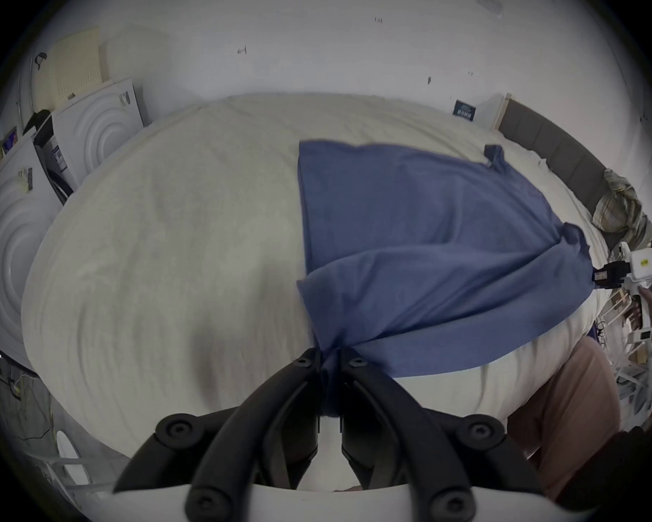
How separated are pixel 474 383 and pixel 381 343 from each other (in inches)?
3.75

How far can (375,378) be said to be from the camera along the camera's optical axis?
73mm

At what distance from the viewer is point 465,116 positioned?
864 millimetres

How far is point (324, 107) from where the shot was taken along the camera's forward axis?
1.558 feet

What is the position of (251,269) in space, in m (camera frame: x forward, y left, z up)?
(0.158, 0.061, -0.007)

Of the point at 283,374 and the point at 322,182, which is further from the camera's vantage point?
the point at 322,182

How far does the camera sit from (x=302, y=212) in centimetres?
19.8

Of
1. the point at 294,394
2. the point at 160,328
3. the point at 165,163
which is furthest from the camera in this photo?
the point at 165,163

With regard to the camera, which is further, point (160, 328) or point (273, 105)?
point (273, 105)

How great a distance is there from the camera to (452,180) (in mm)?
247

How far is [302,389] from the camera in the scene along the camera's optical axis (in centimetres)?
7.0

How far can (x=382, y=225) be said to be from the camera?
0.19 metres

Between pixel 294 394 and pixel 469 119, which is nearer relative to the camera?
pixel 294 394

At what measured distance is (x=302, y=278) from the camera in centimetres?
15.6

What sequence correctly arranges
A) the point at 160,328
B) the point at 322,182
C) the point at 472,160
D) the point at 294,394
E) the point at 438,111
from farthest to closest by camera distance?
the point at 438,111 > the point at 472,160 > the point at 322,182 > the point at 160,328 > the point at 294,394

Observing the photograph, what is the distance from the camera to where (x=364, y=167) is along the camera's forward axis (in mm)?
247

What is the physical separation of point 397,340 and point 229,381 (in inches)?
4.71

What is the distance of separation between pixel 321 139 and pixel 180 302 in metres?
0.32

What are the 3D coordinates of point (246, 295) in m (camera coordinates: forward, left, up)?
(0.146, 0.061, -0.026)

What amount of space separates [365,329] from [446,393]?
8.6 cm

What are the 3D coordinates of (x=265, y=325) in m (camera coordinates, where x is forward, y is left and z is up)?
(0.135, 0.043, -0.046)

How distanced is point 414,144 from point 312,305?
383 mm

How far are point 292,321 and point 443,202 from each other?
221 millimetres
